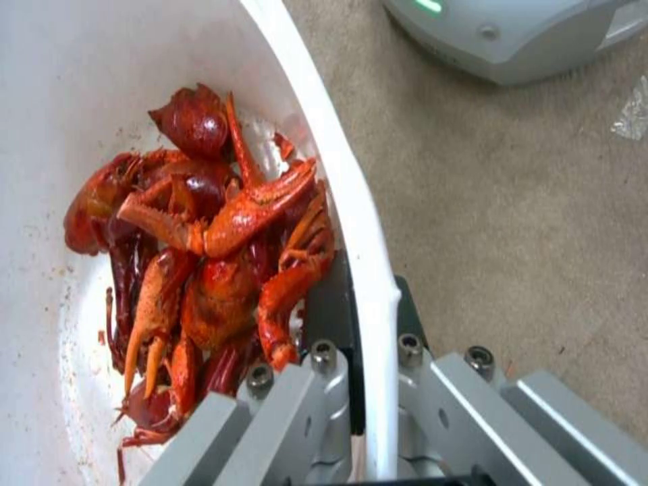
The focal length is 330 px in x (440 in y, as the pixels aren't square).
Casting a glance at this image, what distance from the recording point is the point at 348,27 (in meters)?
0.724

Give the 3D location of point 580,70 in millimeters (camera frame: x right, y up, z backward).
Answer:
(452, 230, -583)

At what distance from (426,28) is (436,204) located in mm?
247

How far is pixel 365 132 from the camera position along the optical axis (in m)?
0.716

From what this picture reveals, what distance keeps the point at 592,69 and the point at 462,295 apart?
0.372 meters

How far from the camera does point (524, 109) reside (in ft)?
2.013

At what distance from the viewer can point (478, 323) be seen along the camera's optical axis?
0.648 m

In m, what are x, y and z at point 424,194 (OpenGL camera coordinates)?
(0.203, 0.076, -0.677)

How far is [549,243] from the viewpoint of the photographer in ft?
1.974

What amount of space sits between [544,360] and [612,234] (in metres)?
0.199

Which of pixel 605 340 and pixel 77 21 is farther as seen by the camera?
pixel 605 340

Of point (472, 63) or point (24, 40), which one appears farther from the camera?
point (472, 63)

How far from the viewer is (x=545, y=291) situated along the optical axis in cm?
60.5

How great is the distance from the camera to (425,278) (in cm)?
68.0

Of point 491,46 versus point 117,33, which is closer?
point 117,33

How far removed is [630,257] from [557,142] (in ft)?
0.611

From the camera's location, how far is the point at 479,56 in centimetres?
53.3

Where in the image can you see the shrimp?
(210,256)

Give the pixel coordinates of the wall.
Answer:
(364,270)
